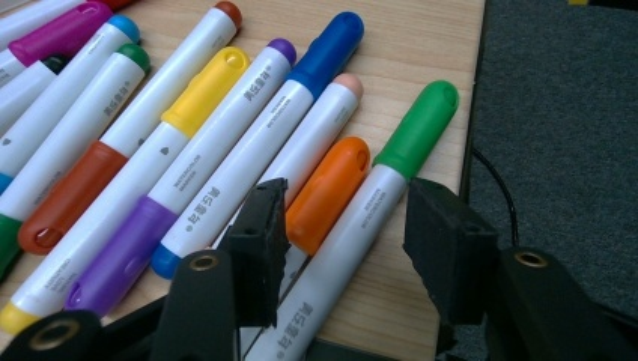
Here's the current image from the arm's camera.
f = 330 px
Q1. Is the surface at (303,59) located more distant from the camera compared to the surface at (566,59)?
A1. no

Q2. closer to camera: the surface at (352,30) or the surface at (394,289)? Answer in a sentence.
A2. When the surface at (352,30) and the surface at (394,289) are compared by distance to the camera, the closer is the surface at (394,289).

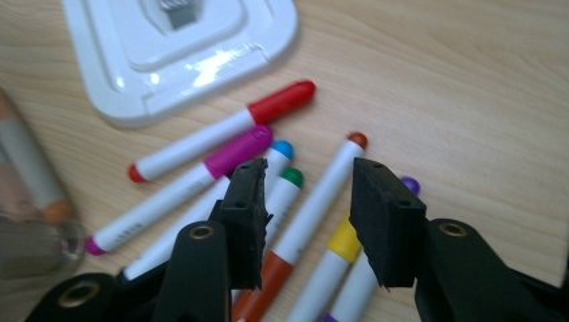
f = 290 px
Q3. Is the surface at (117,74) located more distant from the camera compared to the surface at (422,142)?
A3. yes

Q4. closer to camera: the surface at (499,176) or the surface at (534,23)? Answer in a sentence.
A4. When the surface at (499,176) and the surface at (534,23) are compared by distance to the camera, the closer is the surface at (499,176).

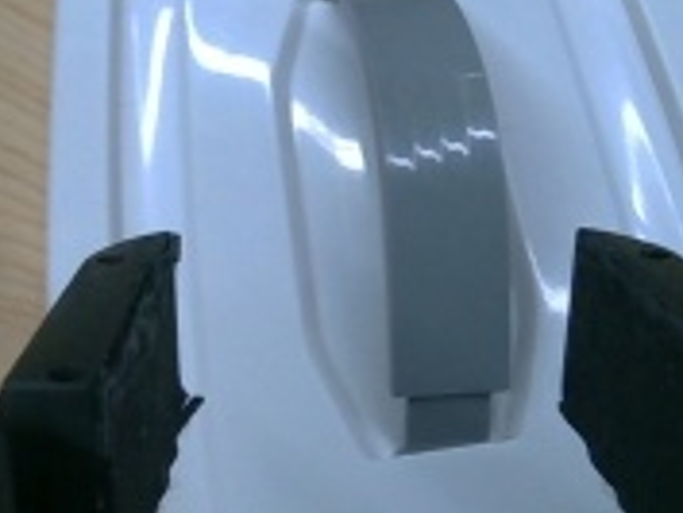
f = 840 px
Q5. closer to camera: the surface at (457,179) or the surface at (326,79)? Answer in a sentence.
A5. When the surface at (457,179) and the surface at (326,79) are compared by distance to the camera, the closer is the surface at (457,179).

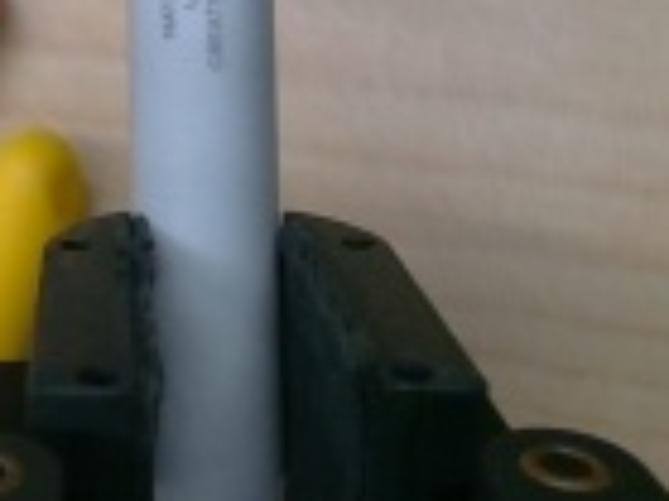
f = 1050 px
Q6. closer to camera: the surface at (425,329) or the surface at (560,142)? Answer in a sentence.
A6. When the surface at (425,329) and the surface at (560,142) are compared by distance to the camera, the closer is the surface at (425,329).

